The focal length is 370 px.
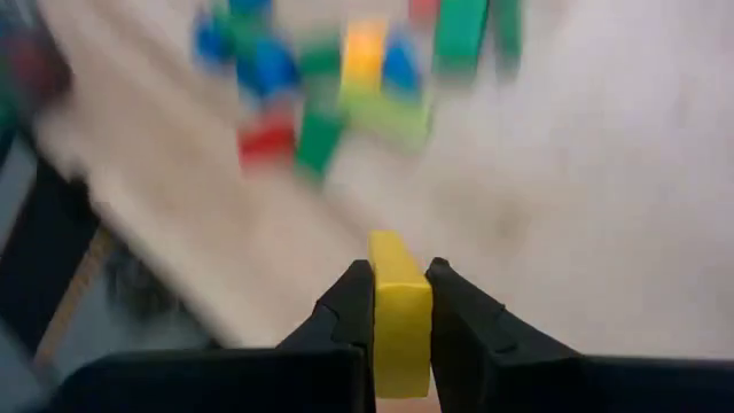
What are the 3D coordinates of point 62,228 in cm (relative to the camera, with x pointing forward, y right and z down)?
(42.0, -35.1, 2.3)

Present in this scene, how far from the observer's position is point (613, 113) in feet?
0.806

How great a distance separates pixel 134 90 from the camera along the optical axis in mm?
368

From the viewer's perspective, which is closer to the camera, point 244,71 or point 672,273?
point 672,273

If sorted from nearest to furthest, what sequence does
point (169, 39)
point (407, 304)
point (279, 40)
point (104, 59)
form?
point (407, 304), point (279, 40), point (169, 39), point (104, 59)

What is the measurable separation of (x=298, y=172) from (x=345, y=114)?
65mm

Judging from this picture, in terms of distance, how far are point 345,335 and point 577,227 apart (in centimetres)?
24.9

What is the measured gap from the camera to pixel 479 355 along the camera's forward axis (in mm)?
61

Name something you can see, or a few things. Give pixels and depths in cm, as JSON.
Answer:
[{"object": "long yellow block", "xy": [399, 301], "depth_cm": 8.3}]

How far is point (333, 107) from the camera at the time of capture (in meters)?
0.305

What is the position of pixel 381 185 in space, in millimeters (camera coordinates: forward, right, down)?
(300, 10, -19)

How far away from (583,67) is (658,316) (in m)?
0.177

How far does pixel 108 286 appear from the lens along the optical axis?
0.407 m

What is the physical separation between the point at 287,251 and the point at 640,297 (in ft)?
0.896

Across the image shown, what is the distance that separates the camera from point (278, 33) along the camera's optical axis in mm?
313

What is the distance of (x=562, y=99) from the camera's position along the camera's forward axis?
25.4cm

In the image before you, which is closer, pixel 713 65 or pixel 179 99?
pixel 713 65

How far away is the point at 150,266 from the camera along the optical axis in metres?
0.384
